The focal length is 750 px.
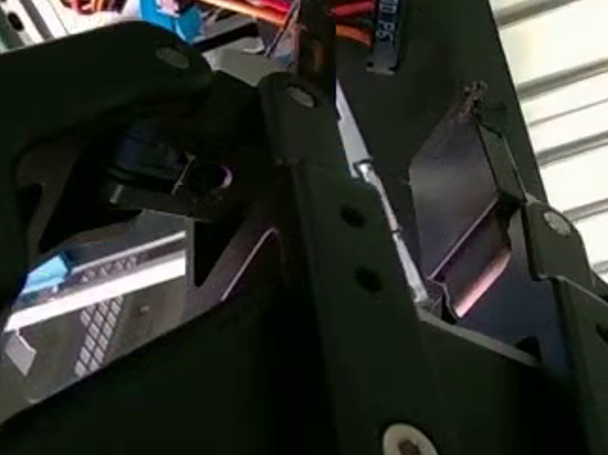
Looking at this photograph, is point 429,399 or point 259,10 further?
point 259,10

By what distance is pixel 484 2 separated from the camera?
0.15m

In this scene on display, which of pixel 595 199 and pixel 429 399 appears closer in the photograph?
pixel 429 399

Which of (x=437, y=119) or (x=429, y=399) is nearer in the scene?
(x=429, y=399)

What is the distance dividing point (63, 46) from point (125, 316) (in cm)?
23.4

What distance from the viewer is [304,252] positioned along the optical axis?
0.08 meters

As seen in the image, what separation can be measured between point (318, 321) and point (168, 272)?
15.6 centimetres

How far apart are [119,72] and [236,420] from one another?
49 mm

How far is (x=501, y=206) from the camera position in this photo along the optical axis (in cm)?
12.7

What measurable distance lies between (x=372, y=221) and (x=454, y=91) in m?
0.09

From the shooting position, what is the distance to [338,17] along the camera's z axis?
0.492ft

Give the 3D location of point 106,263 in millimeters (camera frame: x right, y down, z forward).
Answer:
(-59, 10, 227)

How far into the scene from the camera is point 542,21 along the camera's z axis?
339 millimetres

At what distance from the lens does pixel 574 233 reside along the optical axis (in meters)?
0.12

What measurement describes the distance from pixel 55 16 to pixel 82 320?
13.8cm

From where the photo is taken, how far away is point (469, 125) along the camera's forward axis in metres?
0.14

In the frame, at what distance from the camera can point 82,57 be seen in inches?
3.76

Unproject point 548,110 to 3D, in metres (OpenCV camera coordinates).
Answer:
(0.123, -0.059, 0.366)

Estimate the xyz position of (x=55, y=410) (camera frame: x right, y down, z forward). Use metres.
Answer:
(-0.021, 0.015, 0.065)

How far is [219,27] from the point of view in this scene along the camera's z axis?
263mm

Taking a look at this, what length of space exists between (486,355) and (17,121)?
0.199ft

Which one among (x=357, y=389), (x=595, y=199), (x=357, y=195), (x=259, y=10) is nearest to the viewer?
(x=357, y=389)

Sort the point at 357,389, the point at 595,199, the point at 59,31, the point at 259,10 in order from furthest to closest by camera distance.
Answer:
the point at 595,199, the point at 59,31, the point at 259,10, the point at 357,389
